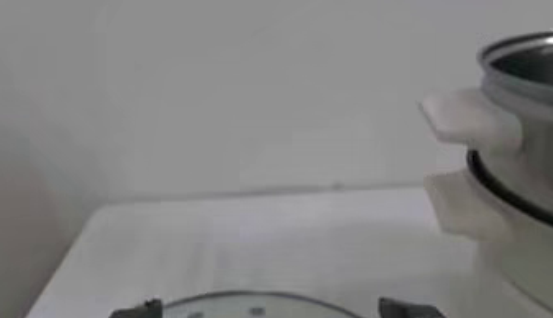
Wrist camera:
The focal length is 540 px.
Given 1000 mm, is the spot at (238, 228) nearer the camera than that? yes
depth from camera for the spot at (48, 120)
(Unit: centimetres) ~67.1 cm
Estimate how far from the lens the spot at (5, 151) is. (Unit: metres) ~0.682 m
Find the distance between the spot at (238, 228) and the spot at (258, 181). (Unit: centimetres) ~10.2 cm
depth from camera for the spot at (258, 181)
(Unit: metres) ~0.710 m
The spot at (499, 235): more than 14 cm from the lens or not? yes
